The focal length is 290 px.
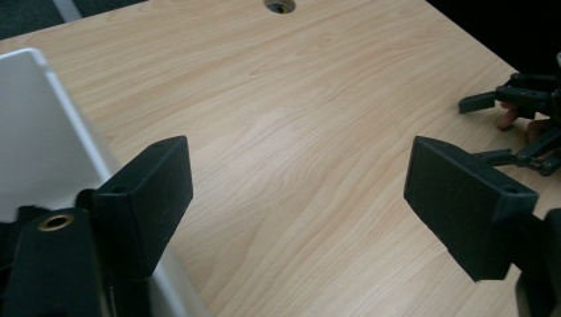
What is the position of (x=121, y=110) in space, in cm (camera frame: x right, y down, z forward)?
(-17.3, -5.3, 30.9)

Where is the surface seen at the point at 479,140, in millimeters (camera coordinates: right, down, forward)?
(260, -24, 372)

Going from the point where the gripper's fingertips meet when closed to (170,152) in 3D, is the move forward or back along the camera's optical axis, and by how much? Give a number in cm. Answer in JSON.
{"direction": "back", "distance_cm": 2.2}

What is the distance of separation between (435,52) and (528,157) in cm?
22.1

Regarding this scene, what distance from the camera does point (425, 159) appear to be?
9.5 cm

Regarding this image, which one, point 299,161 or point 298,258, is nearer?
point 298,258

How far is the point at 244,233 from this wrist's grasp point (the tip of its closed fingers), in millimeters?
176

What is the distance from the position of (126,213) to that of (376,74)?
39.4cm

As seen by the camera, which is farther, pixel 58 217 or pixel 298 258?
pixel 298 258

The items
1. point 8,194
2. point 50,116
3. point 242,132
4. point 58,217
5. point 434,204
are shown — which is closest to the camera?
point 58,217

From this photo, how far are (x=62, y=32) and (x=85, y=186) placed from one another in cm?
22.0

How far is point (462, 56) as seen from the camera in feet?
1.49

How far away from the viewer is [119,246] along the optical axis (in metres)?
0.07

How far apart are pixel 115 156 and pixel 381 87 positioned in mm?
332

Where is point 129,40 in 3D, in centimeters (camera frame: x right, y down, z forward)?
(-19.1, -14.9, 35.9)

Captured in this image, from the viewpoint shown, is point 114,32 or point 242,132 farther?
point 114,32

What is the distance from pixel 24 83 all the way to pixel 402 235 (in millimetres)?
327

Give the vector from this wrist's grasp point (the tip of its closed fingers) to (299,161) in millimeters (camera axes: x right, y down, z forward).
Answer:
(11, 1, 201)

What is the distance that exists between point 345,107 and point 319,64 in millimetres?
77

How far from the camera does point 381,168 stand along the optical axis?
326 mm

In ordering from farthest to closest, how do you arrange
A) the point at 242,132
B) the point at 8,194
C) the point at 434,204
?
the point at 242,132 > the point at 8,194 > the point at 434,204

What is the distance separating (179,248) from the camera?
0.25m

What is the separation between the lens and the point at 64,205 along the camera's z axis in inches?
9.95

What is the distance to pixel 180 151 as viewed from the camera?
0.10 metres

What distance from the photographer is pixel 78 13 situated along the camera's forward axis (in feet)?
4.35

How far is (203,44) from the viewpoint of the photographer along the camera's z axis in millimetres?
375

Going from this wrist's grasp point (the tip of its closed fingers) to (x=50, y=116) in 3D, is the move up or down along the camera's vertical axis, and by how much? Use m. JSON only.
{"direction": "up", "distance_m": 0.031}
